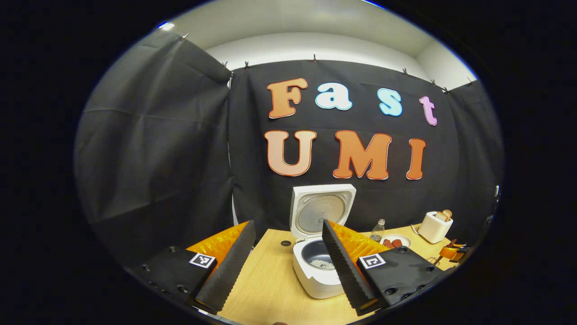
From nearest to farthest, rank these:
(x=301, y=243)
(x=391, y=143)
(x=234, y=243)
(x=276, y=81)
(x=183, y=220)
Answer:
(x=234, y=243)
(x=301, y=243)
(x=183, y=220)
(x=391, y=143)
(x=276, y=81)

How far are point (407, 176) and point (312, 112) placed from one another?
0.801m

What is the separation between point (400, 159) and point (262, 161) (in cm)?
92.8

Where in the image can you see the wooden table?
(266,280)

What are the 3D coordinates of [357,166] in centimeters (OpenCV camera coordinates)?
(41.9, 1.7, 78.8)

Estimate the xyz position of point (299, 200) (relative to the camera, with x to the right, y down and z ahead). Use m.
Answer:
(0.038, 0.129, 0.436)

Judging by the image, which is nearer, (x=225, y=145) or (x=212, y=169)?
(x=212, y=169)

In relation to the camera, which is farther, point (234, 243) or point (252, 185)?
point (252, 185)

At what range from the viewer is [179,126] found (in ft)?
1.807

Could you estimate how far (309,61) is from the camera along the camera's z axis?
80.5 centimetres

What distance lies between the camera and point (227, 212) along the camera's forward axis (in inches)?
36.84

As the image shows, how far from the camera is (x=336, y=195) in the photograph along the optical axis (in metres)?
0.468

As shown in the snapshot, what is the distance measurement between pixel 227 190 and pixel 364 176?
919 millimetres

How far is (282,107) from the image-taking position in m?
0.872

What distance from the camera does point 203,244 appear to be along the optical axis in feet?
0.283

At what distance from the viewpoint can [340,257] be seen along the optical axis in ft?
0.266

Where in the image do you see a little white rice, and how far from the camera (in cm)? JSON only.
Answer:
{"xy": [322, 263], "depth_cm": 44.0}

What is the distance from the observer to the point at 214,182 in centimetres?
83.4

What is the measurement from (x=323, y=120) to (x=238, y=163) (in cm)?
66.1
